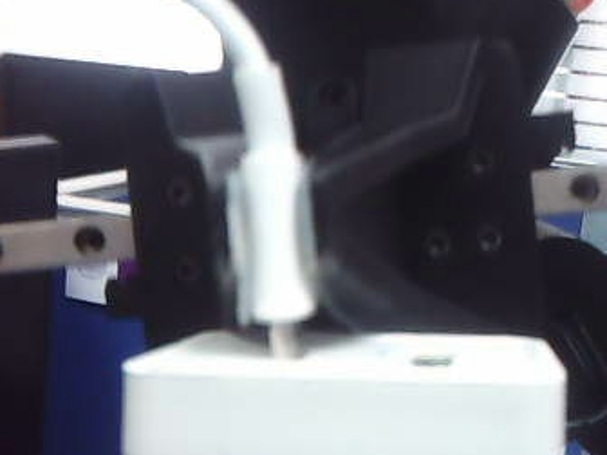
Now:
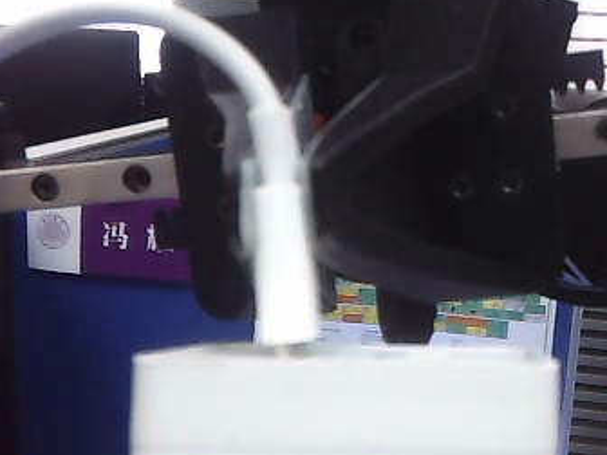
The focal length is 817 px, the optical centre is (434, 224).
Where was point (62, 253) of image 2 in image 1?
[98, 284]
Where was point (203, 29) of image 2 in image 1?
moved
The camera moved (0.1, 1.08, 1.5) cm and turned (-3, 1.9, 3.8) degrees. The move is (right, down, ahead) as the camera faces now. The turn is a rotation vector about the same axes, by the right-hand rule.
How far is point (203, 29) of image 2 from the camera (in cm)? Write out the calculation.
In image 1: it moved, so can't triangulate
Depth by eye ≈ 11.3 cm
